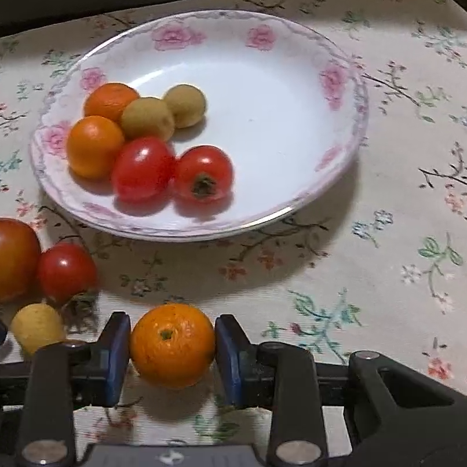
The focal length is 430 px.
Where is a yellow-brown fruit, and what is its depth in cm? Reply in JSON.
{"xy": [145, 115], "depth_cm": 22.1}
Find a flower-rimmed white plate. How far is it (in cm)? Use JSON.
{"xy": [284, 94], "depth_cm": 24.7}
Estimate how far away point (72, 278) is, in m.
0.191
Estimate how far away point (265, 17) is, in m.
0.258
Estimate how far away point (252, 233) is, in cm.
20.8
